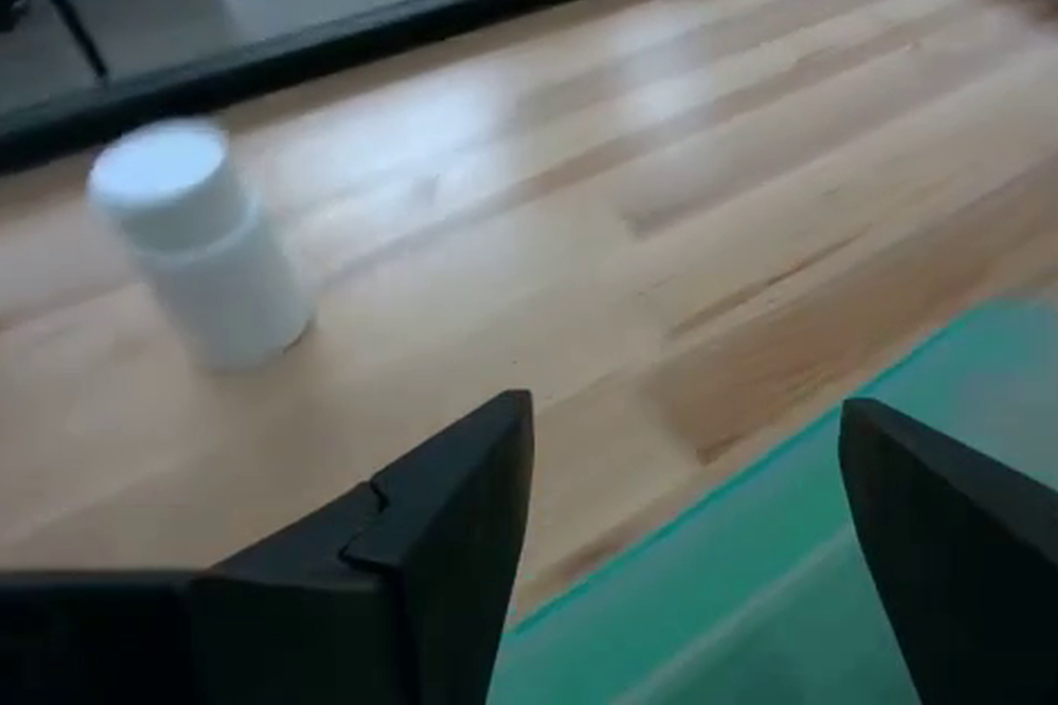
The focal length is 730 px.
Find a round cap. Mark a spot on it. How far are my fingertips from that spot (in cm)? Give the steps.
Where the fingertips would meet: at (697, 433), depth ≈ 11.0 cm
Round cap: at (167, 189), depth ≈ 19.9 cm
Ahead = object depth − fingertip depth = 19.9 − 11.0 = 8.9 cm
Right of the fingertips ≈ -13.7 cm
Down from the fingertips ≈ -5.1 cm
Straight-line distance = √(ahead² + right² + down²) = √(8.9² + (-13.7)² + (-5.1)²) = 17.1 cm
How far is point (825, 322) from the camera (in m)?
0.268
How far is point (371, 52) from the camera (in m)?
0.378
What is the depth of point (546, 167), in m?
0.326
